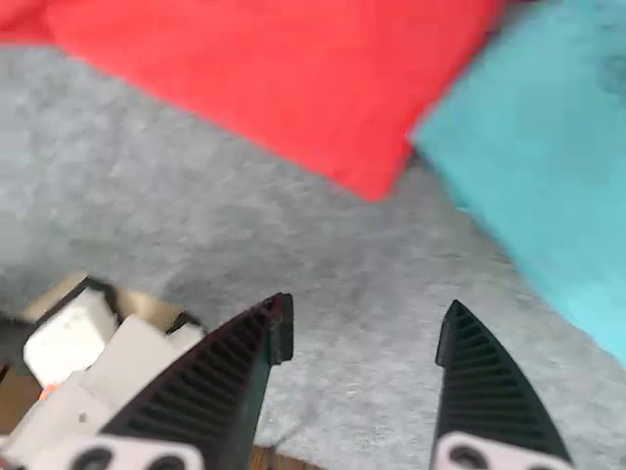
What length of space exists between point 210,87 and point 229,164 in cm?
3.3

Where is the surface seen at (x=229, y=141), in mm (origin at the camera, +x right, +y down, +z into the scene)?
(-40, -41, 191)

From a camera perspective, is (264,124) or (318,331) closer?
(264,124)

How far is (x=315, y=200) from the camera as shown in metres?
0.200

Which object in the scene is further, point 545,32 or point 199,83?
point 199,83

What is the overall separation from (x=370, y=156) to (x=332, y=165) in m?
0.017

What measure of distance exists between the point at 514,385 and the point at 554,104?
10.6cm

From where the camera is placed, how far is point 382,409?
0.859 ft

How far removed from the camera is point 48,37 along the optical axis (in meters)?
0.177

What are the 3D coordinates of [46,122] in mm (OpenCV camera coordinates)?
(-122, -50, 195)

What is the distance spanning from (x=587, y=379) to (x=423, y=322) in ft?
0.310

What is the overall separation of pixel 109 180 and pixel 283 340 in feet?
0.439

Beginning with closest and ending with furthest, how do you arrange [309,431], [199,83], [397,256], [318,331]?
[199,83]
[397,256]
[318,331]
[309,431]

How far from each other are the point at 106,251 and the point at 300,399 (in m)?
0.139

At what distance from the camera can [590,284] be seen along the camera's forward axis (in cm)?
17.6

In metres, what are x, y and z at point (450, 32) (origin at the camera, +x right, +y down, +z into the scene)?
(0.047, -0.074, 0.162)

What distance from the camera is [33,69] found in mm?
184

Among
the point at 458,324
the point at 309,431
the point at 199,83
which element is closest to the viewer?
the point at 458,324

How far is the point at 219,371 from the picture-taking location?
9.9 centimetres

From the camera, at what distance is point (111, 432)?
78 mm

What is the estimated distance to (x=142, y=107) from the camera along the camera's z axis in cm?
18.8

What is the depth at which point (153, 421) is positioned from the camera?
0.081 meters

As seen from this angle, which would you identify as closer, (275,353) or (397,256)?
(275,353)
